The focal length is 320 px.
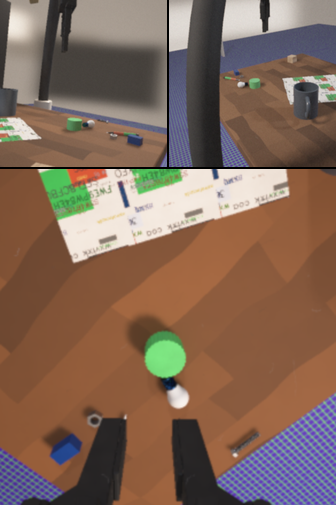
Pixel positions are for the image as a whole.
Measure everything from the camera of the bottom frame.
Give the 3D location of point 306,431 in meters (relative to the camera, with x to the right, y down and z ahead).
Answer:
(0.575, 0.389, 1.364)

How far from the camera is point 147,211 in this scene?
296mm

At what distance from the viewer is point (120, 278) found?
12.45 inches

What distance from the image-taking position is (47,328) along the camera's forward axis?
33.0 centimetres

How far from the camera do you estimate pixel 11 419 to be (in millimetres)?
365

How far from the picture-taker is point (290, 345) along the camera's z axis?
1.162 ft

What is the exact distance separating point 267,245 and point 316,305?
0.279 feet

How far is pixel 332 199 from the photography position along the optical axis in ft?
0.995

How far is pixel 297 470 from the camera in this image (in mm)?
1437

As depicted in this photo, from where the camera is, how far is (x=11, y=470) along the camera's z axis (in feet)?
4.408

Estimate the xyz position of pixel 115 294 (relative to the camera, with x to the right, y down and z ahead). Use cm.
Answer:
(-5.3, -4.3, 32.2)

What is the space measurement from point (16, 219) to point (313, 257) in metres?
0.284
